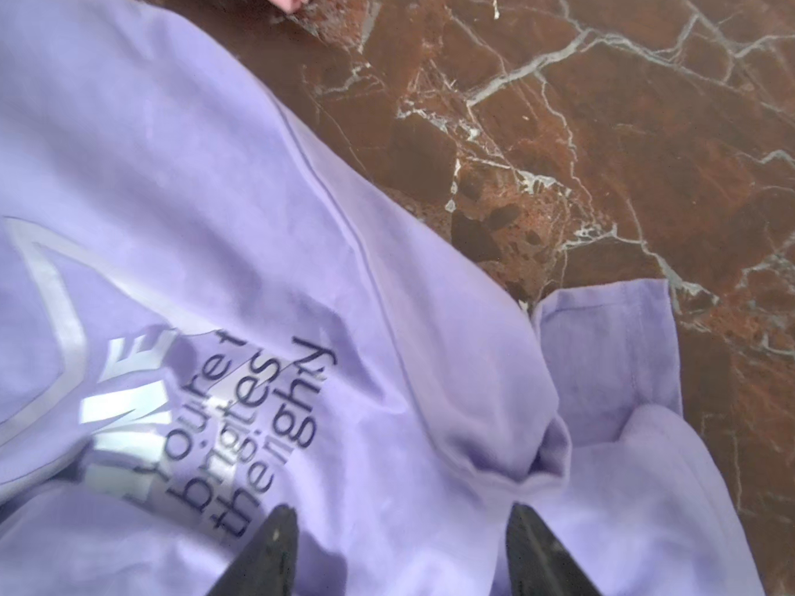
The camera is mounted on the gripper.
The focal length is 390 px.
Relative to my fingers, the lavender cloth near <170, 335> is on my left.
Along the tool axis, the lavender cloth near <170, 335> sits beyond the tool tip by 0.100 metres.
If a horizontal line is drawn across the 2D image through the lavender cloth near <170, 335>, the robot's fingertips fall below it.
